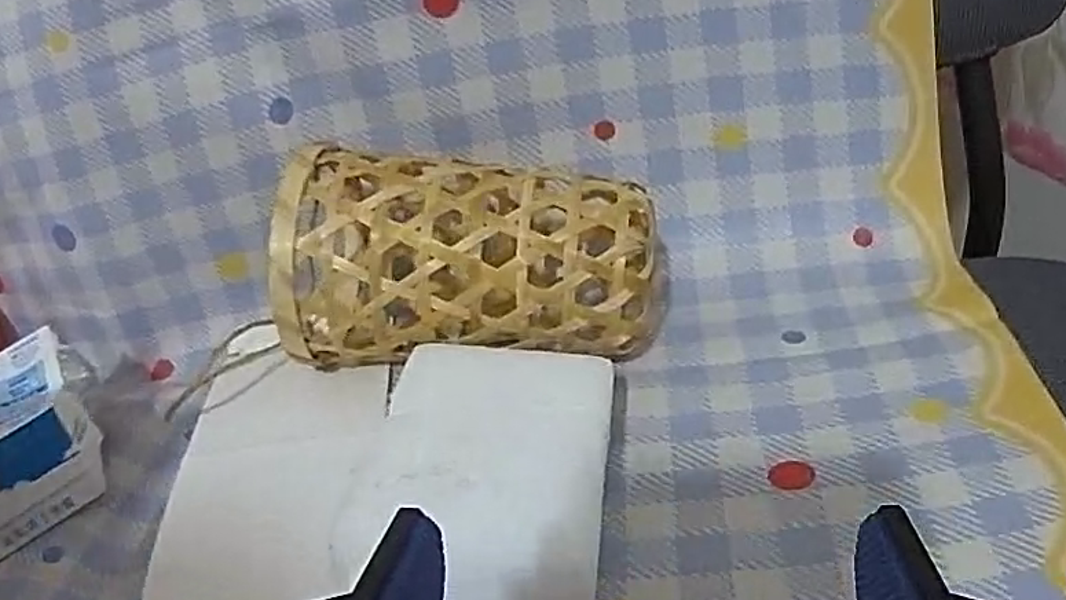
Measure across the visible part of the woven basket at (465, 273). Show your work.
Physical size ≈ 14.2 cm
Edge pixels: (267, 257), (662, 257)
Size in the image = 662 − 267 = 395 px
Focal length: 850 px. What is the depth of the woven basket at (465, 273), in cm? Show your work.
Depth = focal length × physical size ÷ size in the image = 850 × 14.2 ÷ 395 = 30.6 cm
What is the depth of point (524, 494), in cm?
22.3
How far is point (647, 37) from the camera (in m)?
0.35
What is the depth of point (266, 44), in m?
0.33
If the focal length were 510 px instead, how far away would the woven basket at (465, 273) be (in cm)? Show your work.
Depth = focal length × physical size ÷ size in the image = 510 × 14.2 ÷ 395 = 18.3 cm
